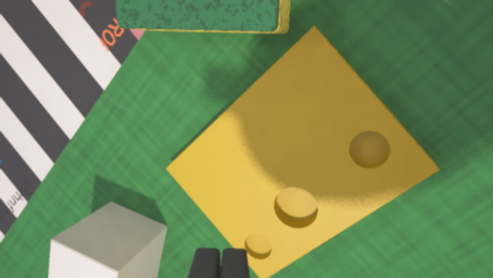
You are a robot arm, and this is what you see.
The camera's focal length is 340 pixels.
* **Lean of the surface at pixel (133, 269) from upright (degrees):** 0 deg
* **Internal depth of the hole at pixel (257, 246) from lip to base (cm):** 0.5 centimetres
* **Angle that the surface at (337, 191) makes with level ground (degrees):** 0 deg
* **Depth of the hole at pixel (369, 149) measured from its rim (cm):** 0.7 centimetres
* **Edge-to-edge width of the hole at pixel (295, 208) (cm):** 2.7 centimetres
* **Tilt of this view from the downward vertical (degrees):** 23 deg
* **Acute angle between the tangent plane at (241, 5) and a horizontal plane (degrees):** 0 deg
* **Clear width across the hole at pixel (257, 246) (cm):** 1.9 centimetres
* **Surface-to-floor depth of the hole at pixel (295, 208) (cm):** 0.9 centimetres
